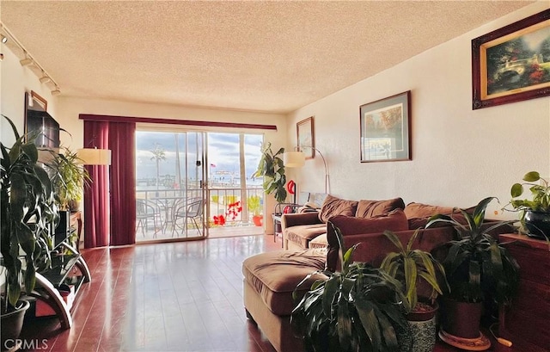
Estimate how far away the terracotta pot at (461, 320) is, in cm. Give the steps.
Opposite edges: (439, 315), (481, 315)
Real size: about 28.0 cm
Size in pixels = 481 - 439 = 42 px
Focal length: about 310 px
Distance = focal length * real size / size in pixels = 310 * 28.0 / 42 = 206.7 cm
